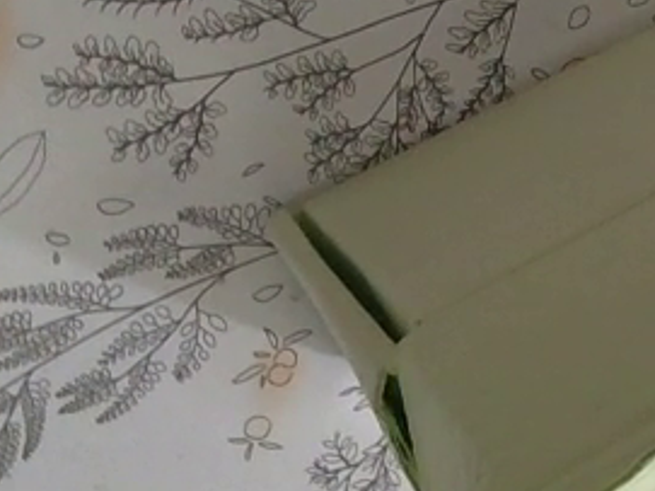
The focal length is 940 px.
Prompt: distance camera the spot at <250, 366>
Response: It's 215 mm away.

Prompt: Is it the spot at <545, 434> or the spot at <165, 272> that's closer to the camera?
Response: The spot at <545, 434>, I think.

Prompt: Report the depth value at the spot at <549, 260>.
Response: I'd estimate 121 mm.

